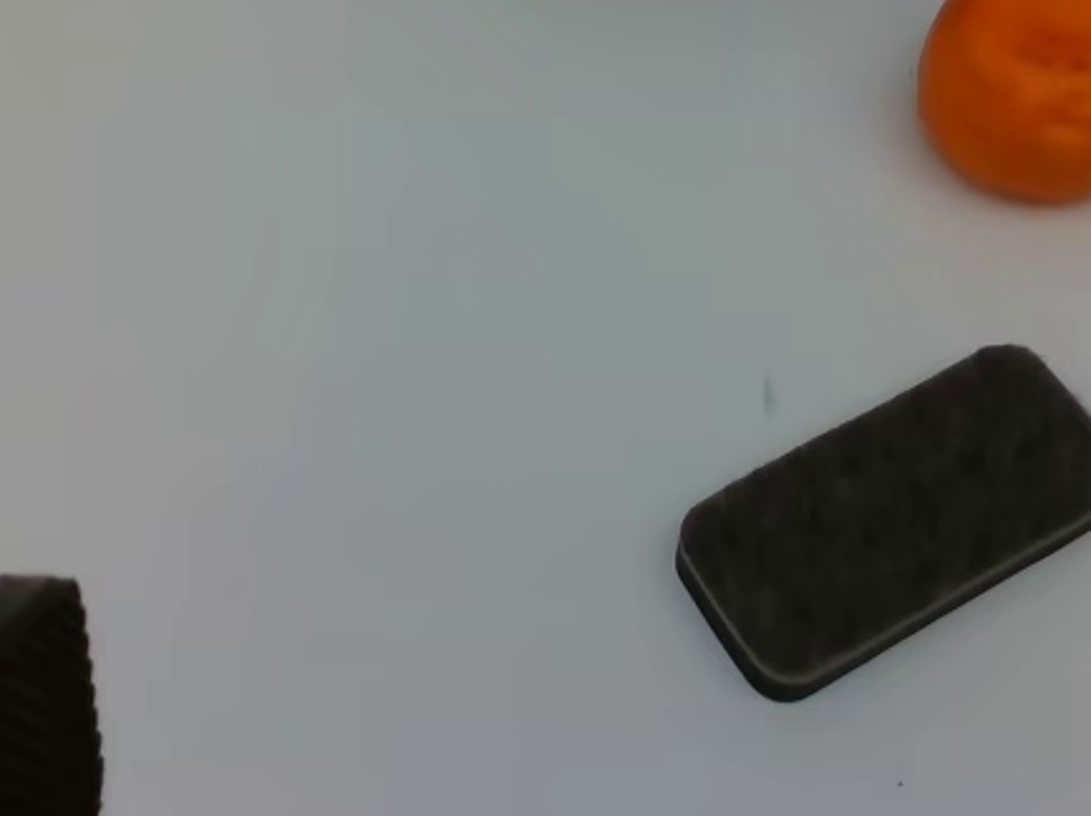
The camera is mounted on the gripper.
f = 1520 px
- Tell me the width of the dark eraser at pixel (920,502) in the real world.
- My estimate is 5.2 centimetres.
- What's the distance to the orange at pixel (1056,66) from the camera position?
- Around 42.1 centimetres.
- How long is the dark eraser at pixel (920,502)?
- Estimated 11.2 centimetres.
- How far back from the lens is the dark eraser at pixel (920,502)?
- Somewhere near 38.1 centimetres.
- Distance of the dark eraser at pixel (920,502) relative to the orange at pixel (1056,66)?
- Just about 12.9 centimetres.
